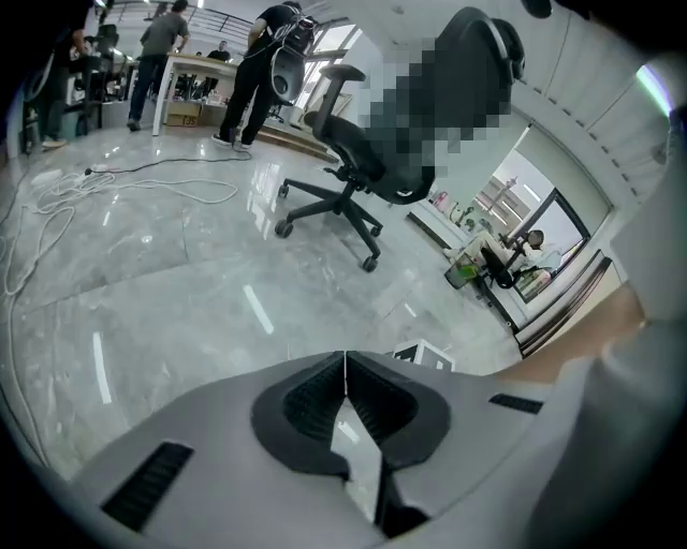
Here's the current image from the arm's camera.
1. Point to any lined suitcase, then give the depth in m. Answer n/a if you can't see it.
n/a
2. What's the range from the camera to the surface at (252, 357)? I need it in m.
That's 0.296m.
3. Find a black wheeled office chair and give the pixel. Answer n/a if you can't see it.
(354, 162)
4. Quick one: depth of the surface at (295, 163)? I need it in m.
That's 1.557m.
